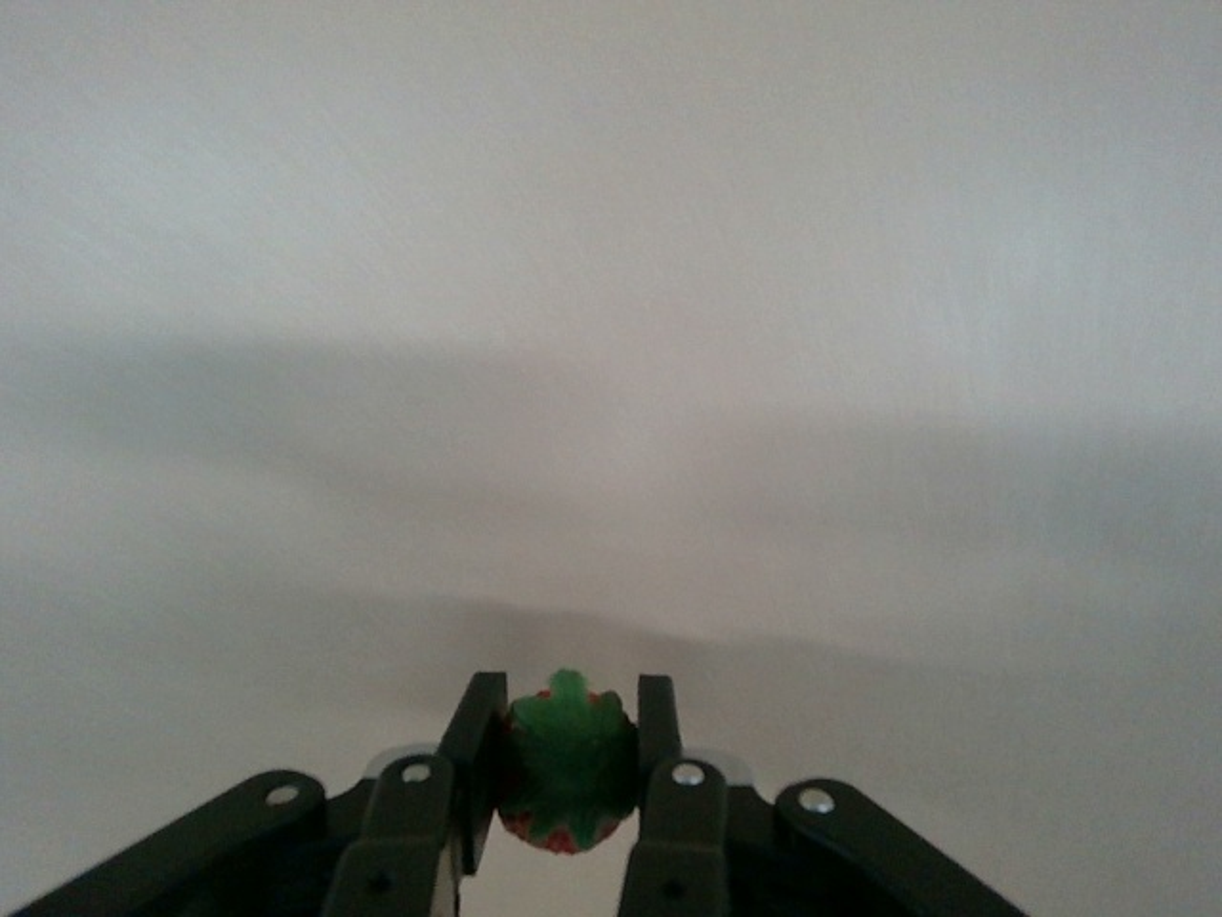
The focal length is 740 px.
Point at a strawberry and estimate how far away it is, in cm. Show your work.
Pixel: (566, 772)
Endpoints: (556, 852), (586, 681)
Apparent span = √((586 − 556)² + (852 − 681)²) = 174 px
Real span ≈ 3.1 cm
Distance = focal length × real span ÷ apparent span = 740 × 3.1 ÷ 174 = 13.2 cm
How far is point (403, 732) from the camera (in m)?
0.208
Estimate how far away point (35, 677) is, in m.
0.214
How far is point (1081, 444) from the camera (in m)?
0.184
